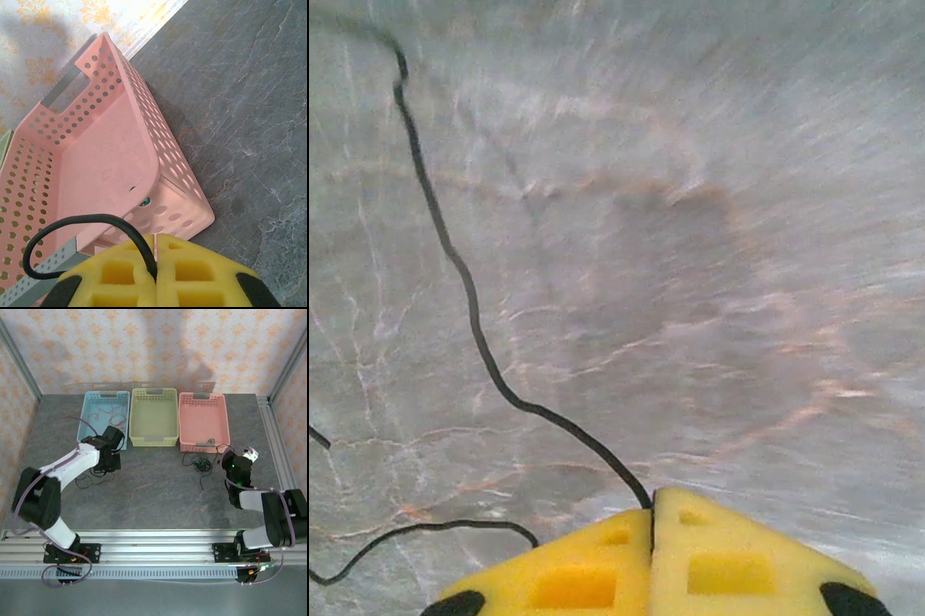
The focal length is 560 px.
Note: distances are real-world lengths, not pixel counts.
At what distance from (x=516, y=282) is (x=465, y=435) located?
0.047m

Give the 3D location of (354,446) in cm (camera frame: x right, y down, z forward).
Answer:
(-7.6, 4.0, 16.4)

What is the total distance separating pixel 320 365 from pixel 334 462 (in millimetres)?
29

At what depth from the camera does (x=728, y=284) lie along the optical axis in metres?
0.147

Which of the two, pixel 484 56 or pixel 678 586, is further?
pixel 484 56

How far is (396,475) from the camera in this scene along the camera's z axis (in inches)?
6.48

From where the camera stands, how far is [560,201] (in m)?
0.148

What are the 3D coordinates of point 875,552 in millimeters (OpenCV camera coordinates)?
(75, 71, 155)

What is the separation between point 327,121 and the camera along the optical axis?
0.494 feet

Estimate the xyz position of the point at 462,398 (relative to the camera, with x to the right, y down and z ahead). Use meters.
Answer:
(-0.043, 0.026, 0.159)

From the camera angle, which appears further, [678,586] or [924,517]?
[924,517]

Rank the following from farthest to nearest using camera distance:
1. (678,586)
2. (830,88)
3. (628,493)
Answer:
(628,493) → (830,88) → (678,586)

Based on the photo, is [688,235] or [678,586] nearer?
[678,586]

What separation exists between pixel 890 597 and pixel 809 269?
0.100 metres

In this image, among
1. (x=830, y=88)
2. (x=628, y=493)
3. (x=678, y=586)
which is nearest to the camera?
(x=678, y=586)

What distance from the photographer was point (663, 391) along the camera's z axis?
15.3cm

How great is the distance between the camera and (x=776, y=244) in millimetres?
144

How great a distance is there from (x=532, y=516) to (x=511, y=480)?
1.2 centimetres

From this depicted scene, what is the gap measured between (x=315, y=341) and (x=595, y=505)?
0.092 meters

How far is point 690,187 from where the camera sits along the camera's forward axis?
0.144 m

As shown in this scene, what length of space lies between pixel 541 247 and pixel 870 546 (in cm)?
12.6

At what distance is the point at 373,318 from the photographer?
0.518 ft

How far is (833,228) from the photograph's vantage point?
14.2 cm
